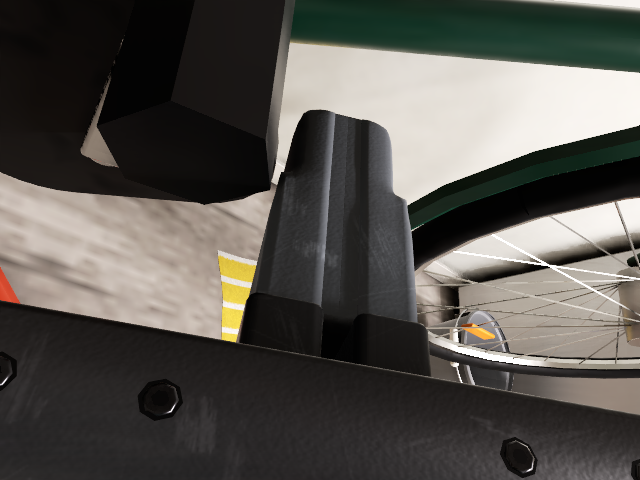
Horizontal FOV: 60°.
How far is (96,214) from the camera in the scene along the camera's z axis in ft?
3.025

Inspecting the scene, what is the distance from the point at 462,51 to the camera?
0.308 m

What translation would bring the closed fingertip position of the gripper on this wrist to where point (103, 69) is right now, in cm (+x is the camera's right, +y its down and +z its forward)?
(-9.5, -5.9, 10.6)

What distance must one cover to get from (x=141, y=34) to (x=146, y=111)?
18 millimetres

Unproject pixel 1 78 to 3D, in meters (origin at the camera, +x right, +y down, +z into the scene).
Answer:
(-0.143, -0.073, 0.247)

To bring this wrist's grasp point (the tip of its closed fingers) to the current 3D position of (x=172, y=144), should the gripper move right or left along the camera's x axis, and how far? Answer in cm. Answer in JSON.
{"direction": "left", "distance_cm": 2.5}

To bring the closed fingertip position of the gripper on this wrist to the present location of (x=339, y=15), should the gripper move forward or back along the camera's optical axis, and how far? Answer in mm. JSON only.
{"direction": "forward", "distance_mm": 165}

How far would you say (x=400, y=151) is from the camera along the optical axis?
113.6 centimetres

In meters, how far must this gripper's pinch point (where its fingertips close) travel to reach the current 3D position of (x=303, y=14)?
0.197

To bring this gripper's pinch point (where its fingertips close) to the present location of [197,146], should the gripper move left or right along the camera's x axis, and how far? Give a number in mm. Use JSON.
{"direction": "left", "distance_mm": 21}

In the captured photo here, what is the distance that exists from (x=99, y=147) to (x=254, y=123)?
19.0 centimetres

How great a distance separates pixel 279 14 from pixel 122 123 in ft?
0.110

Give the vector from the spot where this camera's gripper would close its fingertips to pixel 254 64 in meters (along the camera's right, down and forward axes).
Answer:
(-0.012, -0.014, -0.042)

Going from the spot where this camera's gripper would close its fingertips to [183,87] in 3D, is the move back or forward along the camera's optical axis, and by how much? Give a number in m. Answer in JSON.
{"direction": "back", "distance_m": 0.051}

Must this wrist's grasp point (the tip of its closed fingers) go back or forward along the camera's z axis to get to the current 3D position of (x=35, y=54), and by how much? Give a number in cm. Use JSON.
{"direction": "forward", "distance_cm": 10.1}

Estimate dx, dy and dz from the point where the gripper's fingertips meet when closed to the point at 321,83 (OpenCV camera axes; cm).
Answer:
(0.1, -26.2, 84.0)

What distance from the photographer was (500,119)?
1022 millimetres

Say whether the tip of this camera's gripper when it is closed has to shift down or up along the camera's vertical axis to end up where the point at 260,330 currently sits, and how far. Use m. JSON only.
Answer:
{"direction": "down", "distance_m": 0.027}

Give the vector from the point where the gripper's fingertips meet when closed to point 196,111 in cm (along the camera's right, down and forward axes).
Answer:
(-1.9, -0.4, -5.1)

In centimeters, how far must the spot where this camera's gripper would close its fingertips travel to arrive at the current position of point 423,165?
107.8
